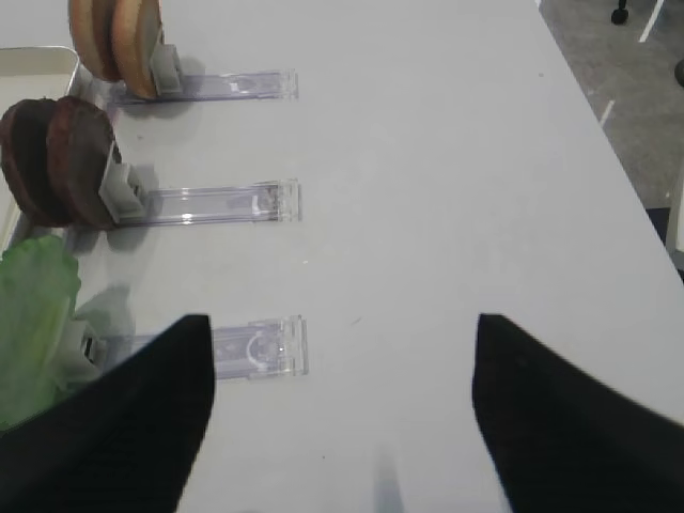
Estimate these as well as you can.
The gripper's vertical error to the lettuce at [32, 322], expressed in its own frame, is 8 cm down.
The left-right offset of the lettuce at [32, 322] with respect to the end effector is 16 cm left.
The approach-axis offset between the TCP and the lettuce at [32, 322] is 14 cm.
